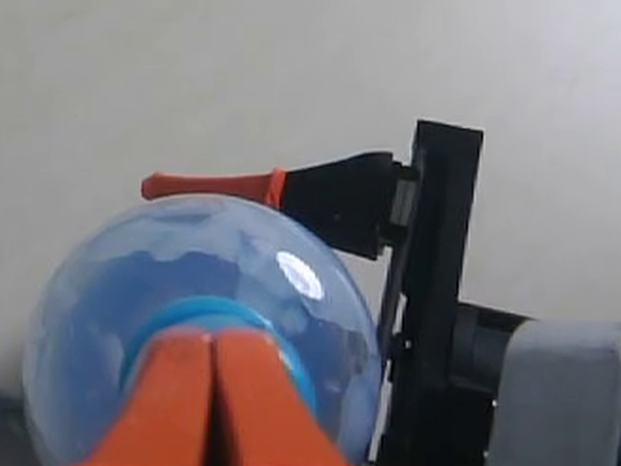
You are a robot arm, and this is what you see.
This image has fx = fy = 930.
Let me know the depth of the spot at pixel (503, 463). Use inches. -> 7.5
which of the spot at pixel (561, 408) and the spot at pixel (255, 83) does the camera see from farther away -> spot at pixel (255, 83)
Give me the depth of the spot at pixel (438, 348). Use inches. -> 9.3
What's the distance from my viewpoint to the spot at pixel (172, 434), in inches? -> 3.6
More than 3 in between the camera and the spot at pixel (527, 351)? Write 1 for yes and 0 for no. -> 1
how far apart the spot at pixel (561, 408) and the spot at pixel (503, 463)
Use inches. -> 0.6
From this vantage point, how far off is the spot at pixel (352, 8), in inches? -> 18.7
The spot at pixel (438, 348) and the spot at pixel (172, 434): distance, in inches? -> 6.0
